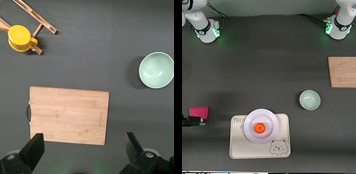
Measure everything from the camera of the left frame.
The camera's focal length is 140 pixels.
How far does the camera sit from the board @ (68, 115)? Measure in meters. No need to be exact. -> It's 0.60 m away.
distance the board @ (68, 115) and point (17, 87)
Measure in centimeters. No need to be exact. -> 25 cm or so.
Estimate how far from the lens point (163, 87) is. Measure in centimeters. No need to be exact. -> About 57 cm from the camera.
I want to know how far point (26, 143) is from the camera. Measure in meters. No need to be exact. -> Around 0.65 m.
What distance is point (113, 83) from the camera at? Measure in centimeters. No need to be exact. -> Depth: 58 cm.
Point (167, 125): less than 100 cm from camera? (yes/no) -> Yes
